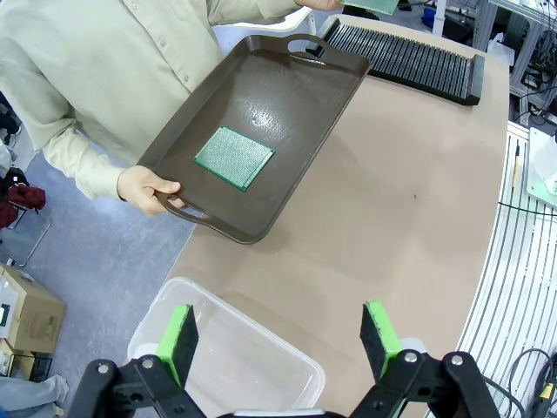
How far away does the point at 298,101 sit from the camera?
52.2cm

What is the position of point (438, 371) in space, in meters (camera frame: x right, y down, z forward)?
(0.054, 0.054, 0.088)

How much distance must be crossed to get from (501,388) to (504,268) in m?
0.29

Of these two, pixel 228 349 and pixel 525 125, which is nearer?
pixel 228 349

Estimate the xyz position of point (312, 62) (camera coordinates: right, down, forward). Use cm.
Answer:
(6.4, -28.6, 54.8)

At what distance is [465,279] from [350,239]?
9.66 inches

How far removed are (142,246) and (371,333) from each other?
5.796 feet

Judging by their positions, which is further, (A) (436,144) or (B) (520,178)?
(B) (520,178)

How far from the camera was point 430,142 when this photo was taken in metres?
0.64

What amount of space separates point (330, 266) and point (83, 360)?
173.0cm

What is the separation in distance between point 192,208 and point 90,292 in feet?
5.23

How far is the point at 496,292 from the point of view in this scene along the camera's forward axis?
61.2 cm

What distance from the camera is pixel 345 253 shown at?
1.944 ft

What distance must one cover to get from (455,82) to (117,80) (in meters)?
0.78

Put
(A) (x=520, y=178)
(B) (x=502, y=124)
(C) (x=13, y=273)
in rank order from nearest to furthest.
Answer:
(B) (x=502, y=124) → (A) (x=520, y=178) → (C) (x=13, y=273)

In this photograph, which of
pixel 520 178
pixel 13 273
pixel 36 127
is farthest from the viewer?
pixel 13 273

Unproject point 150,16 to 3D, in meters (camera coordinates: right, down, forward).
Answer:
(-0.243, -0.371, 0.475)

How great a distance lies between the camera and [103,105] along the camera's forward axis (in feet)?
1.72

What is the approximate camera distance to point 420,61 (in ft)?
2.36

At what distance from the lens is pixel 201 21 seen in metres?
0.59

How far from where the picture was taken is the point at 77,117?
1.784ft

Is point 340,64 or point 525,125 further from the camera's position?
point 525,125

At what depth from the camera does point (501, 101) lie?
64.6cm
